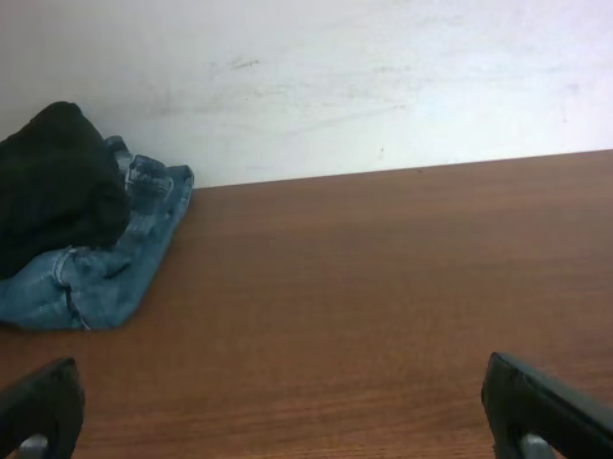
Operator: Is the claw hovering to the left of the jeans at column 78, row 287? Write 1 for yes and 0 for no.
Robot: 0
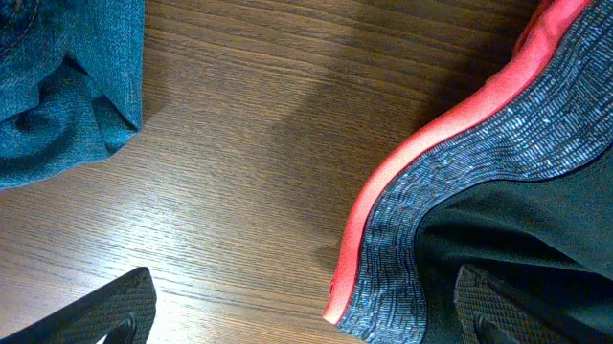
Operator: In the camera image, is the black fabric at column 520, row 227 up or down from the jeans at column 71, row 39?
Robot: down
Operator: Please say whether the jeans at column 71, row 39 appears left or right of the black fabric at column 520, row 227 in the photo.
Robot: left
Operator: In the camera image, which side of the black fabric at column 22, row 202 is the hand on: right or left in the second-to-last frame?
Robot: right
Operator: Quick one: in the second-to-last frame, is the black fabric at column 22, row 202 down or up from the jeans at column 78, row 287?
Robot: up
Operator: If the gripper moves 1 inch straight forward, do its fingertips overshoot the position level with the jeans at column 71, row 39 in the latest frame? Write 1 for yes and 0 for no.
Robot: 0
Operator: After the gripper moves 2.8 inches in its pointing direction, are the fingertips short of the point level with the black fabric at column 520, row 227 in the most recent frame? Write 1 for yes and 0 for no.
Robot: 0
